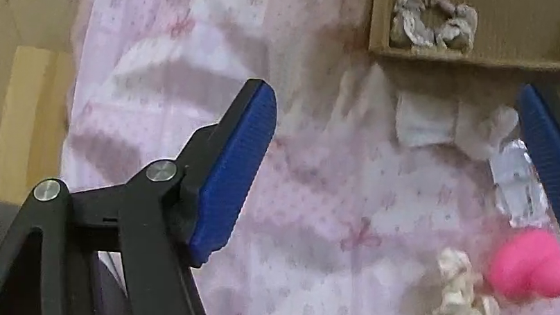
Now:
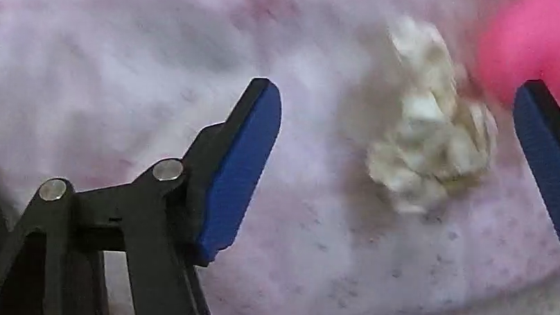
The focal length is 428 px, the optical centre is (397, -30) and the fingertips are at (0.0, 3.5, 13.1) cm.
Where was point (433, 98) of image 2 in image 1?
[460, 293]
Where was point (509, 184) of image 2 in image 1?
out of view
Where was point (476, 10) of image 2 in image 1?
[490, 241]
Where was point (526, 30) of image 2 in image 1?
[520, 252]
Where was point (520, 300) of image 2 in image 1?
out of view
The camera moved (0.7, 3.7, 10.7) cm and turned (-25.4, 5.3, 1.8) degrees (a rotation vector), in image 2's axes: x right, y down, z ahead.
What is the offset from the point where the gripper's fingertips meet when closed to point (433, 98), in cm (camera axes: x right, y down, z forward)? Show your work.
Same point in image 1: (460, 293)
Lens distortion: too large to triangulate
Depth by eye ≈ 11.9 cm
Right of the camera = (x - centre x) · depth / focal length = (433 - 397) · 11.9 / 428 = 1.0 cm
Down from the camera = (y - centre y) · depth / focal length = (98 - (-30)) · 11.9 / 428 = 3.6 cm
From the fingertips = (right, down, depth) - fingertips = (1.0, 3.6, 11.9) - (0.0, 3.5, 13.1) = (1.0, 0.1, -1.2) cm
Is that point where the fingertips would close? yes
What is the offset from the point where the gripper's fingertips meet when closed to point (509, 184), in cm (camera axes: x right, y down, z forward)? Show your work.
Same point in image 1: out of view, so can't triangulate
Depth by eye ≈ 14.0 cm
Right of the camera ≈ 4.1 cm
Down from the camera ≈ 7.8 cm
From the fingertips = (right, down, depth) - fingertips = (4.1, 7.8, 14.0) - (0.0, 3.5, 13.1) = (4.1, 4.3, 0.9) cm
Is that point where the fingertips would close? no
